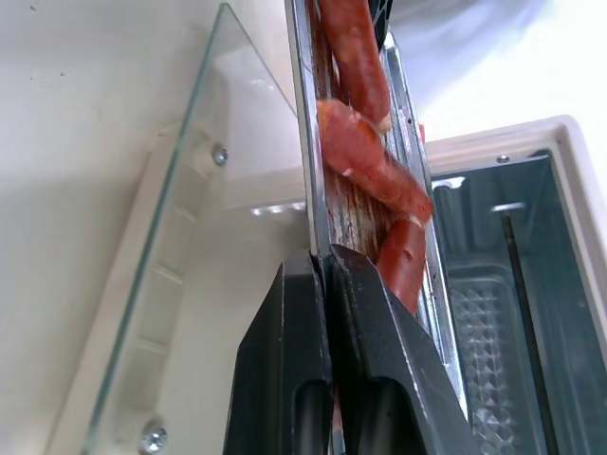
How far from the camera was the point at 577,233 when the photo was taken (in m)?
0.210

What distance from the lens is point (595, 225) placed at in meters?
0.203

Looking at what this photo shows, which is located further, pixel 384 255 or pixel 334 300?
pixel 384 255

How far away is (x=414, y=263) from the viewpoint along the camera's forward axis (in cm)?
14.4

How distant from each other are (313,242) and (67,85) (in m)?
0.133

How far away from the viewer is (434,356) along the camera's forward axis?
6.2cm

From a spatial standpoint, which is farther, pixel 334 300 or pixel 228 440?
pixel 334 300

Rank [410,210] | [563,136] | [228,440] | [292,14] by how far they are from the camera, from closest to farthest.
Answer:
[228,440] → [292,14] → [410,210] → [563,136]

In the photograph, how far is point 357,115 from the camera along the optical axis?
116 mm

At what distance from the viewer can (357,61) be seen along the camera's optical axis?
0.138 m

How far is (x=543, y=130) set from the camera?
0.235 metres

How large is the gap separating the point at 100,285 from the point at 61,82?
0.084m

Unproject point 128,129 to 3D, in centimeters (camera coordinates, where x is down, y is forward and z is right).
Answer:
(-4.6, 17.6, -8.0)

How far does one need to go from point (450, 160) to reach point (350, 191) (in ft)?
0.520

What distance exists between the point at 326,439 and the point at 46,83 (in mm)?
161

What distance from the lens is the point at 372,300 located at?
6.8 cm

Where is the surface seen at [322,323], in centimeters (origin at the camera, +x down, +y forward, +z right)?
(1.7, 6.5, 0.4)

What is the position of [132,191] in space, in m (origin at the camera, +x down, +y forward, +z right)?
(-0.017, 0.173, -0.077)

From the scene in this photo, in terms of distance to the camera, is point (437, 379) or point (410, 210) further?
point (410, 210)

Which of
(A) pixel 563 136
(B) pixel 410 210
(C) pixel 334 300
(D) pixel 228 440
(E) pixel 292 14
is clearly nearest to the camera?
(D) pixel 228 440

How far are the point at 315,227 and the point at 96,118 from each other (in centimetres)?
12.8

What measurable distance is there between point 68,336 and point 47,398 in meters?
0.021

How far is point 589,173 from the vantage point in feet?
0.695
